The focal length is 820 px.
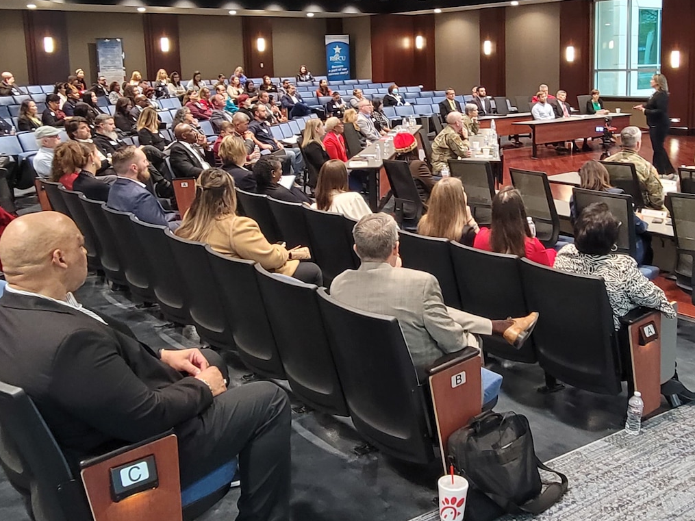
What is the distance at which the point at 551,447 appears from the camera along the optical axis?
333 centimetres

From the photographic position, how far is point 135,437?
2043mm

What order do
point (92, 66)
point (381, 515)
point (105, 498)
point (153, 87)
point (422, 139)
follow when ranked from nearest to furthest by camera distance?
point (105, 498) → point (381, 515) → point (422, 139) → point (153, 87) → point (92, 66)

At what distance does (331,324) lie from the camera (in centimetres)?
289

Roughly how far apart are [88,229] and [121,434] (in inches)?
149

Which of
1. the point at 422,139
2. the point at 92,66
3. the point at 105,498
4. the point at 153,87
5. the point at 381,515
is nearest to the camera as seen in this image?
the point at 105,498

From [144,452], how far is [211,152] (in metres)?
8.11

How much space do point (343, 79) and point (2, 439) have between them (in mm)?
24414

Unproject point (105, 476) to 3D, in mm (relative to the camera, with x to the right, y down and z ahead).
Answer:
(-599, 533, 1980)

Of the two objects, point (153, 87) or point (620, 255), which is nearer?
point (620, 255)

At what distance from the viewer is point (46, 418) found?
197 centimetres

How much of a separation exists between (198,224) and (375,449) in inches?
62.3

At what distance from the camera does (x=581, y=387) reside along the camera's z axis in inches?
139

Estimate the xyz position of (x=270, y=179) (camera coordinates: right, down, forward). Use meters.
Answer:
(-0.56, -0.59, 5.89)

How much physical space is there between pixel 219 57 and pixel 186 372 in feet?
73.3

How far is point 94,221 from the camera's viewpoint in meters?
5.28

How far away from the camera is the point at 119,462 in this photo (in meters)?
2.00

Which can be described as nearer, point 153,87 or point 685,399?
point 685,399

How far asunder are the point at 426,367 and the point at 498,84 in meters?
21.3

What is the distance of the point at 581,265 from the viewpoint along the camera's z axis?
3.65 m

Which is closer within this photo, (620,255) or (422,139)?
(620,255)

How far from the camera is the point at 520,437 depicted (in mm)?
2721

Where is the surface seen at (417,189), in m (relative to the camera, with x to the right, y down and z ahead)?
(0.64, -0.66, 7.63)
